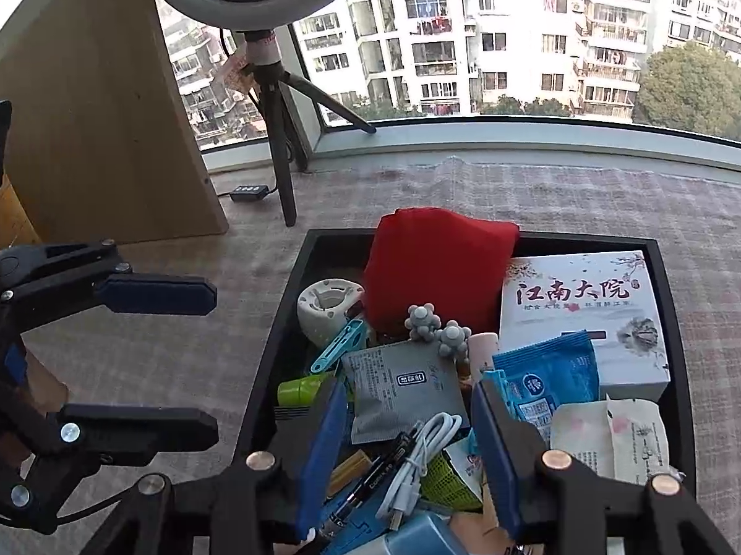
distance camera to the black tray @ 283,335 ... 28.8 centimeters.
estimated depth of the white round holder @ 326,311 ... 28.0 centimeters.
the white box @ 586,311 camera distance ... 25.0 centimeters.
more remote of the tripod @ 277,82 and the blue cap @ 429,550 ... The tripod.
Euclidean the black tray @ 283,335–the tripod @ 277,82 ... 25.8 centimeters.
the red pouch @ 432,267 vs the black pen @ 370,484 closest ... The black pen.
